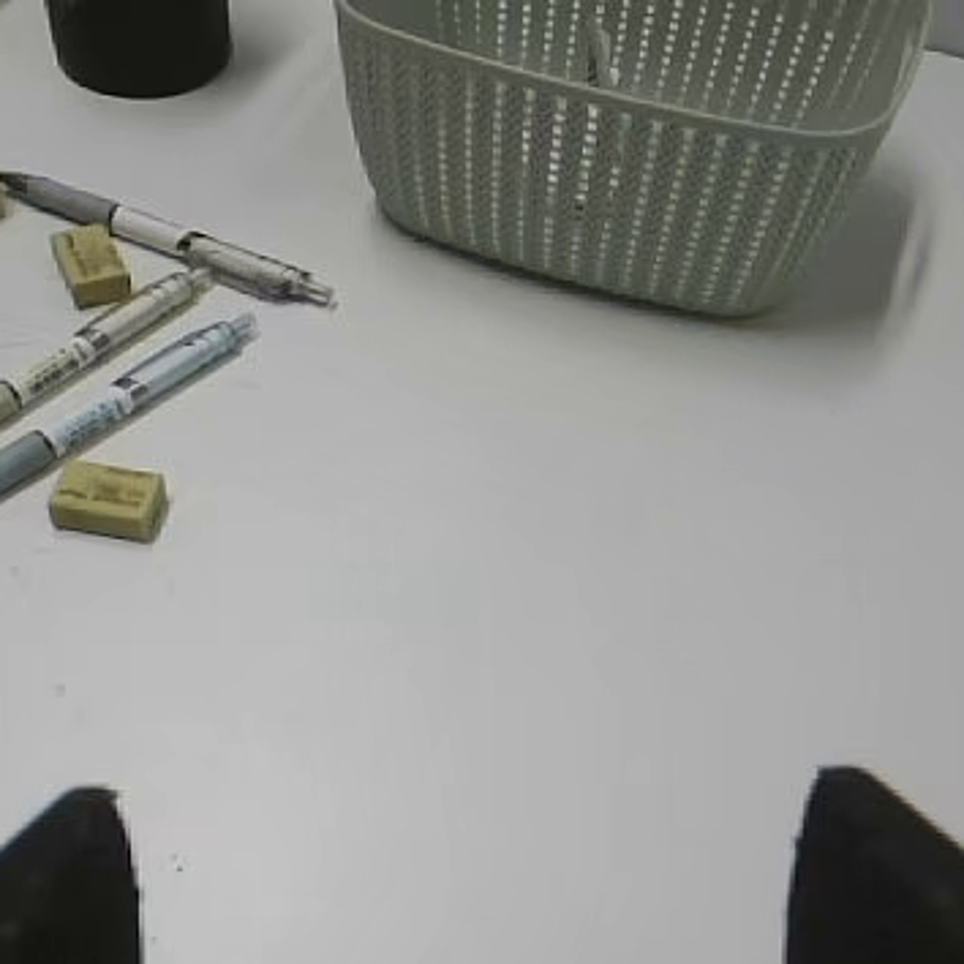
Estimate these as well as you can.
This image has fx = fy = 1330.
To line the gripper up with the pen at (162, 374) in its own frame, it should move 10.1 cm left and 4.8 cm down.
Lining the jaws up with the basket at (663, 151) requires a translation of 7.2 cm right and 2.4 cm up.
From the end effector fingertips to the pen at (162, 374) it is 37.9 cm.
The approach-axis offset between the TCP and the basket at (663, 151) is 37.5 cm.
